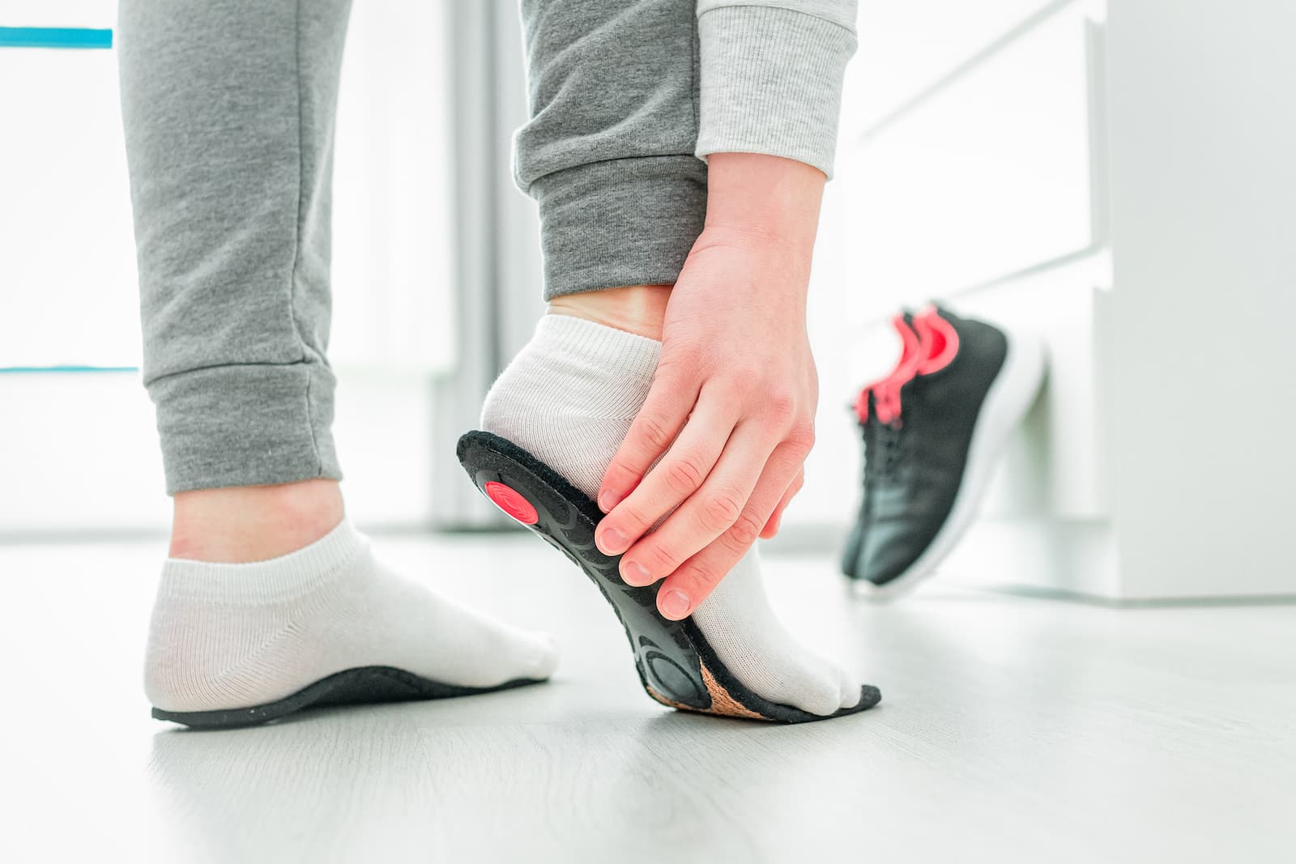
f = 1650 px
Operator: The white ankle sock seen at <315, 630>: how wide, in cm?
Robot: About 7.3 cm, judging by the image.
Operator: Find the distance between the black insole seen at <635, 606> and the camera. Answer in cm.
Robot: About 78.4 cm.
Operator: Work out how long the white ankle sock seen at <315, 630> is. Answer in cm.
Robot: 20.8 cm or so.
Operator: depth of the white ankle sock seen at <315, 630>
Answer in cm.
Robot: The depth is 86.9 cm.
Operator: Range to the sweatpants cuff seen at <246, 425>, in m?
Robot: That's 0.837 m.
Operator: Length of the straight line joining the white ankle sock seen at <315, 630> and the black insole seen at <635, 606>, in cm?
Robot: 19.1 cm
